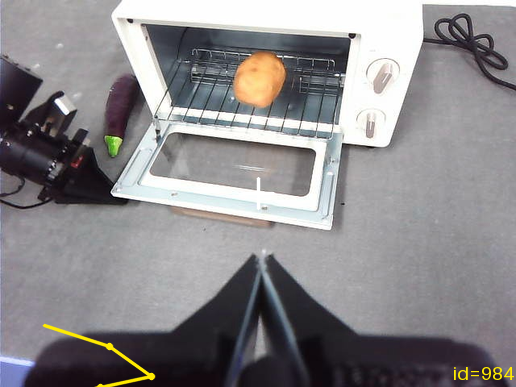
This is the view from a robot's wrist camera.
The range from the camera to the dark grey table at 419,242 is 18.4 inches.
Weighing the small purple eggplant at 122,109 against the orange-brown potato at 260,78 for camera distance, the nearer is the orange-brown potato.
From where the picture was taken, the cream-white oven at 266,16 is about 16.3 inches away.
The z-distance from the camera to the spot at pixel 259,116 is 21.1 inches.
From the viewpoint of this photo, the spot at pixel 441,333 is 15.9 inches away.
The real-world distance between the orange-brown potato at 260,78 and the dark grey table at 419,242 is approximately 11.6 inches.
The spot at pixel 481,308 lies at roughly 16.4 inches from the camera.
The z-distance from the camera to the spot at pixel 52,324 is 16.8 inches.
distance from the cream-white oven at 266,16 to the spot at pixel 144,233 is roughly 12.4 inches
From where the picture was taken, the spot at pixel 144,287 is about 17.7 inches away.
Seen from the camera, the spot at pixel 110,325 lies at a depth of 16.7 inches.
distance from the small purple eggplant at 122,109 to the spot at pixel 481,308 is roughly 22.9 inches
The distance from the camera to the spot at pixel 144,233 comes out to 19.5 inches.
